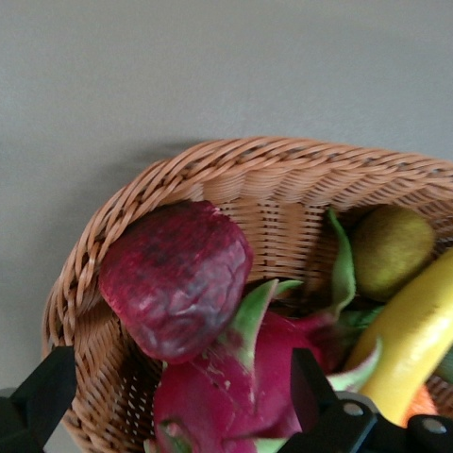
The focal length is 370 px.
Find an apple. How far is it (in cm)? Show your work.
Pixel: (174, 279)
Edges: (122, 323), (241, 231)
Span in pixels = sqrt((241 - 122)**2 + (323 - 231)**2) = 150 px
True span ~ 7.3 cm
Depth = focal length * true span / span in pixels = 370 * 7.3 / 150 = 18.0 cm
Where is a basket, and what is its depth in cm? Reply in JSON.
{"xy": [278, 179], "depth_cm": 22.2}
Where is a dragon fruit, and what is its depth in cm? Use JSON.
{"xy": [231, 387], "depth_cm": 18.1}
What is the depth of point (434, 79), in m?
0.276
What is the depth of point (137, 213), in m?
0.182
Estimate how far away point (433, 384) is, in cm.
28.5
